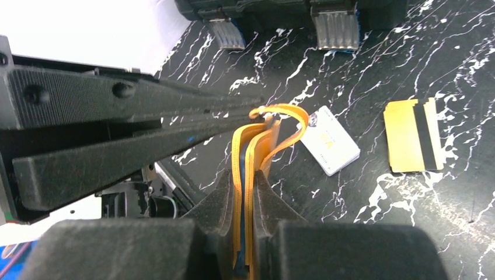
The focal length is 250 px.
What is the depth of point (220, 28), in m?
0.496
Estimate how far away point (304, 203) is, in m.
0.387
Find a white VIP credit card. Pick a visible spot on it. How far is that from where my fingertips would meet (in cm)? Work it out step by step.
Where the fingertips would meet: pixel (244, 175), depth ≈ 14.9 cm
White VIP credit card: pixel (327, 140), depth ≈ 37.5 cm
Forward = object depth - fingertip depth = 37.5 - 14.9 = 22.6 cm
Right of the fingertips ≈ 11.9 cm
Down from the fingertips ≈ -2.2 cm
Total distance = √(forward² + right² + down²) = √(22.6² + 11.9² + (-2.2)²) = 25.6 cm
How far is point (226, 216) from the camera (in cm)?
8.0
